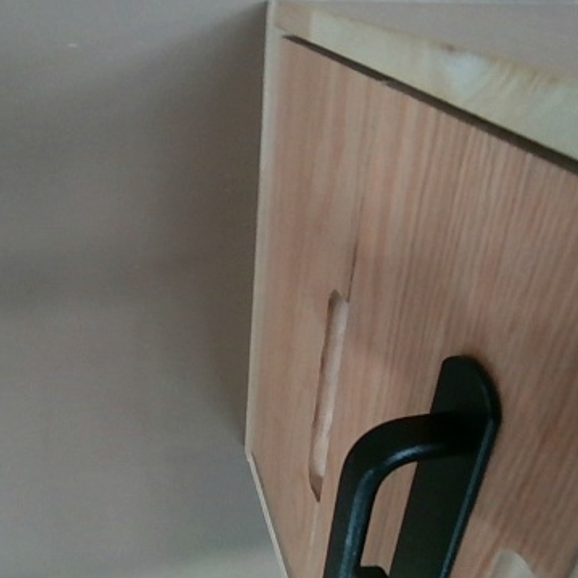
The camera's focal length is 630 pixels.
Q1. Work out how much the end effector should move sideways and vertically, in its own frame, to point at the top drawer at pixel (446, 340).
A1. 3.4 in to the right and 2.0 in up

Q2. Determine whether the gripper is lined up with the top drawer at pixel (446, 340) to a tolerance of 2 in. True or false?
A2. False

